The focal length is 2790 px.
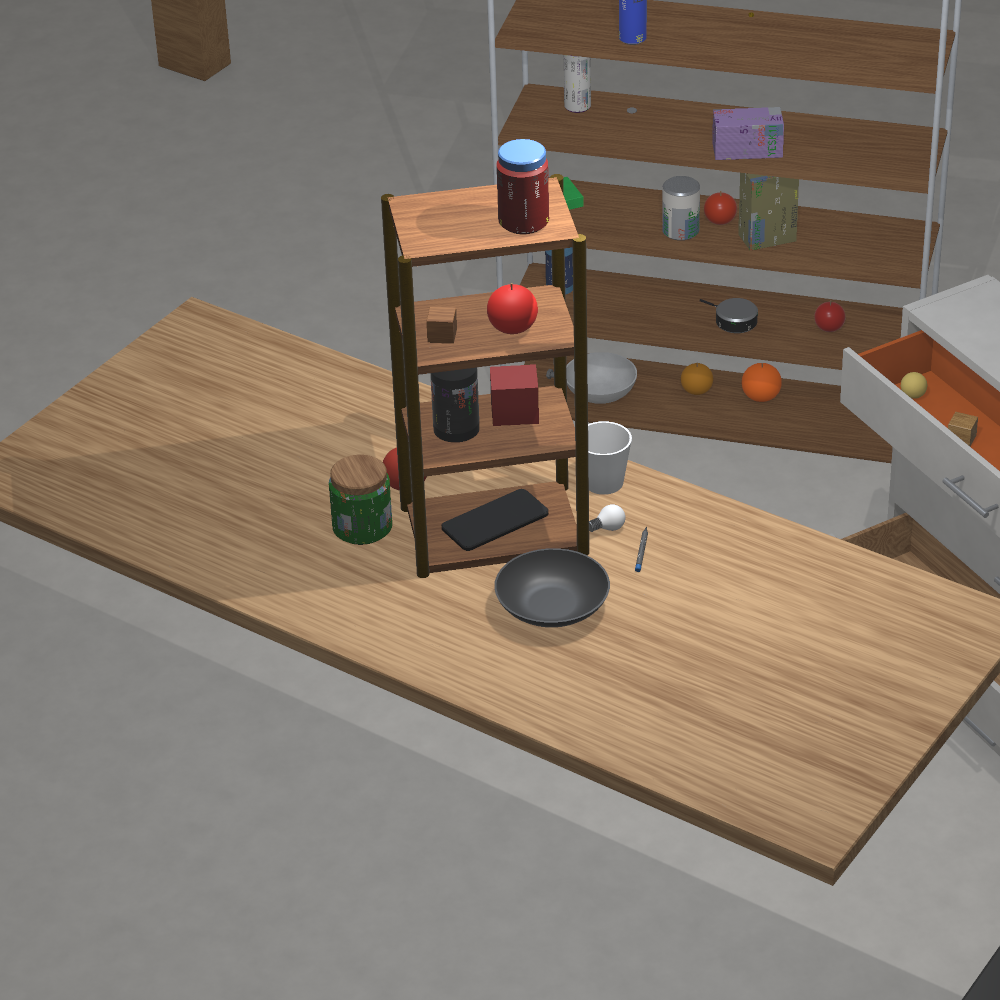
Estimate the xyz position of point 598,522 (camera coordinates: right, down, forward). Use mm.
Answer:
(142, 33, 4037)

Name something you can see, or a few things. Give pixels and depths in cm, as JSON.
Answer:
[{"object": "cube", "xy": [441, 325], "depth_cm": 379.6}, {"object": "bottle", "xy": [455, 404], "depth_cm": 388.5}]

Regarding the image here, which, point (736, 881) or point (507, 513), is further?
point (736, 881)

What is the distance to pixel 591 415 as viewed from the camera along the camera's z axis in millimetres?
5834

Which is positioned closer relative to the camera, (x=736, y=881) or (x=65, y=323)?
(x=736, y=881)

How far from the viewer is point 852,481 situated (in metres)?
5.642

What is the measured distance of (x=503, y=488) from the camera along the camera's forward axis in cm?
412.5

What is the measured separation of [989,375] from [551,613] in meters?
1.173

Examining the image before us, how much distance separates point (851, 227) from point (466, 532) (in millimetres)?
1821

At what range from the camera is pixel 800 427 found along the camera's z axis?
578.1 centimetres

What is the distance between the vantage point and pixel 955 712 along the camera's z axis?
373.4 centimetres

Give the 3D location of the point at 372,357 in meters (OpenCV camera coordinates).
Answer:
(-0.276, -0.308, 6.033)

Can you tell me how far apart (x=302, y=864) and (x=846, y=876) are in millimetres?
937

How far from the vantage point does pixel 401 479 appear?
407.4 cm

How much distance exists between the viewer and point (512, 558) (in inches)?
157.74

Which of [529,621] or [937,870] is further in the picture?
[937,870]

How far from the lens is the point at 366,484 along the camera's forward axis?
3.990 meters

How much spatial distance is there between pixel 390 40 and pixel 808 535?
11.205 feet
